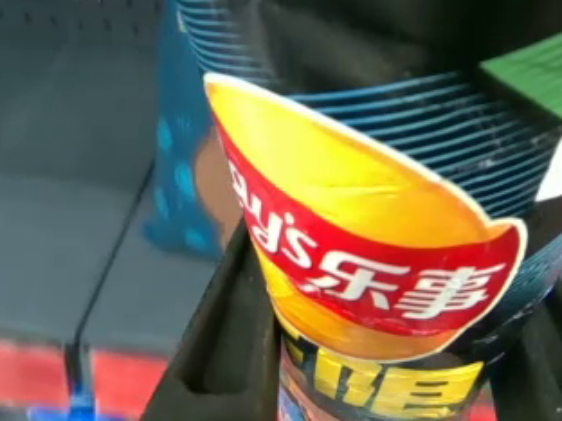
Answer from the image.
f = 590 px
Input: distance from camera to the surface at (121, 394) (centimetres)?
Output: Around 34.5 centimeters.
Input: Estimate the distance that separates the surface at (78, 369) and the surface at (159, 342). (Unit: centimetres)
Output: Around 5.5 centimeters.
Input: Tell me the distance between the camera and the surface at (2, 4). (Unit: centimetres)
Output: Around 49.9 centimeters.
Input: Depth reading at the surface at (159, 342) (centimetres)?
Output: Around 33.2 centimeters.
Input: what is distance of the surface at (433, 18) to the camera
(Unit: centimetres)
Output: Around 4.3 centimeters.
Input: How much distance separates the camera from the surface at (78, 369) (centimetres)?
Output: Around 34.9 centimeters.
Input: Which sits in front relative to the camera, the surface at (44, 53) or the surface at (507, 324)?
Output: The surface at (507, 324).
